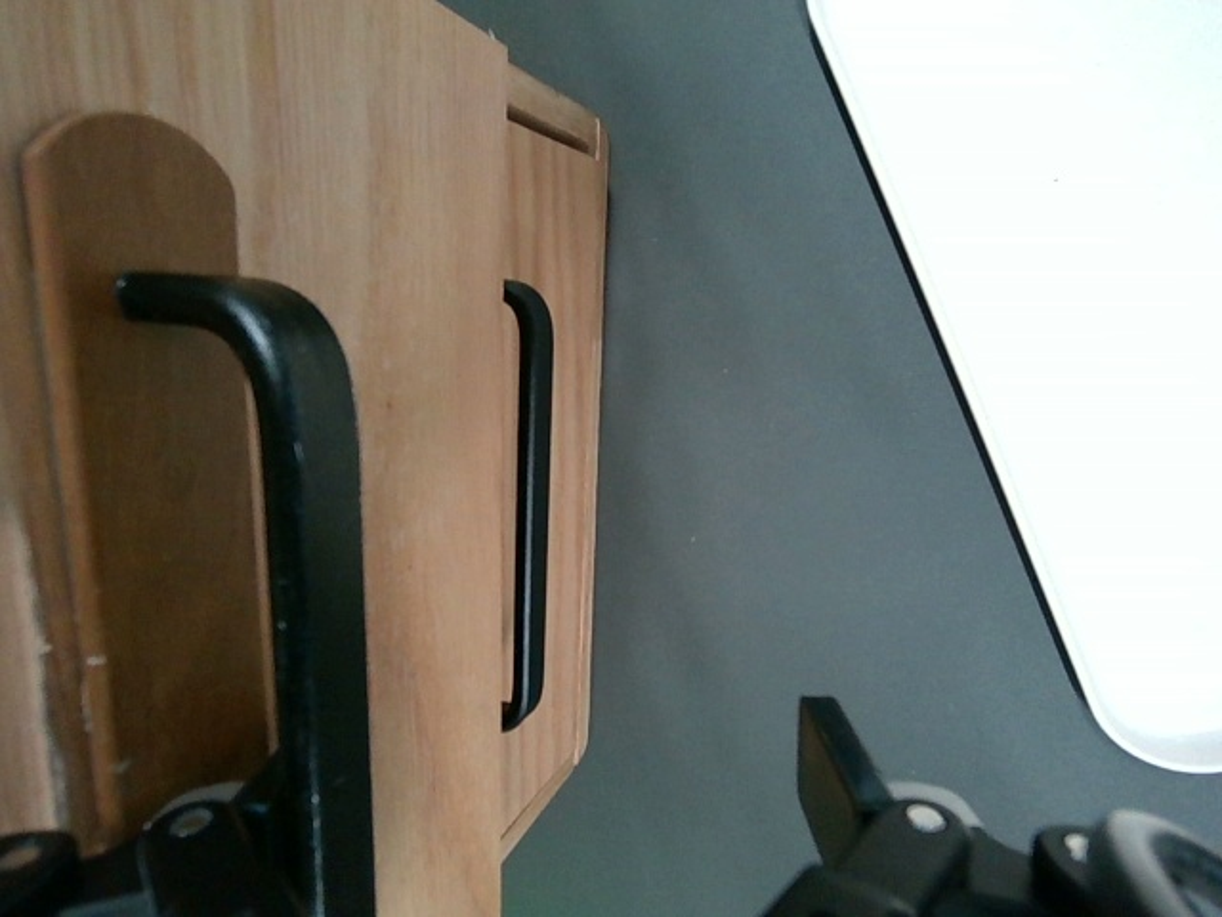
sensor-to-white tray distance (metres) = 0.290
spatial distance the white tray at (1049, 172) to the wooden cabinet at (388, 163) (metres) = 0.257
